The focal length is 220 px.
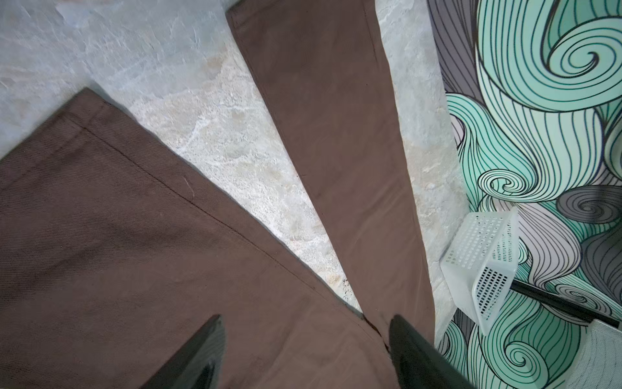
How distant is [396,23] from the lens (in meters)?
0.342

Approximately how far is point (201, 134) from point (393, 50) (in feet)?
1.055

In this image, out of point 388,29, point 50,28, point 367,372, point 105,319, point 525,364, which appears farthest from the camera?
point 525,364

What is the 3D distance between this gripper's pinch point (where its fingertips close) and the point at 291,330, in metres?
0.297

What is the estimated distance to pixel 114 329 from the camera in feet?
0.705

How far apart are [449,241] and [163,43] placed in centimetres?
75.0

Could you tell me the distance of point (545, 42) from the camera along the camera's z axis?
1.125 feet

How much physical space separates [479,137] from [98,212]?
0.697 metres

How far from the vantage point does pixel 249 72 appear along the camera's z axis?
0.773 ft

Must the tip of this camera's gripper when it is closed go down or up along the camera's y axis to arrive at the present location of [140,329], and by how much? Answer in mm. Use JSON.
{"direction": "down", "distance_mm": 76}

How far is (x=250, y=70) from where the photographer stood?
0.772ft

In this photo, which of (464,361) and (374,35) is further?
(464,361)

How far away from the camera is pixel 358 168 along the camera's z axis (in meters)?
0.362

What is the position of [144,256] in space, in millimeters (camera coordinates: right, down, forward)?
(-160, 52, 216)

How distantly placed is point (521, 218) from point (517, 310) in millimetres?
388

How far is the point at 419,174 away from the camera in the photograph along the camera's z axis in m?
0.472

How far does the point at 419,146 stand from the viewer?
449mm

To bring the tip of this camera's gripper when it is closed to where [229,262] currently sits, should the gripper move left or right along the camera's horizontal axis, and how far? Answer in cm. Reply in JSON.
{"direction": "left", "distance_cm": 9.4}

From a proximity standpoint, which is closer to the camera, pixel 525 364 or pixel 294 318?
pixel 294 318

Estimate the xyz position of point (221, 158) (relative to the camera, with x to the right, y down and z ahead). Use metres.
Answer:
(-0.093, -0.042, 0.238)

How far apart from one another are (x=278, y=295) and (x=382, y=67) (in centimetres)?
36.5

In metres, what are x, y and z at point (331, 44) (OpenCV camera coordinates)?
(0.033, -0.190, 0.285)

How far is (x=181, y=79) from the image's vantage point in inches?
8.01

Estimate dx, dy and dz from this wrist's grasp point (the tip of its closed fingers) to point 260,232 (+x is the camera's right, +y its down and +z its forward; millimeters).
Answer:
(-59, -12, 188)

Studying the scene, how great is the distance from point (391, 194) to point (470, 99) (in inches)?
10.71

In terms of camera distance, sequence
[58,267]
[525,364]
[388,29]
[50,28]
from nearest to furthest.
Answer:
1. [50,28]
2. [58,267]
3. [388,29]
4. [525,364]

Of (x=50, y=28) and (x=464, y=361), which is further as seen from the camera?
(x=464, y=361)
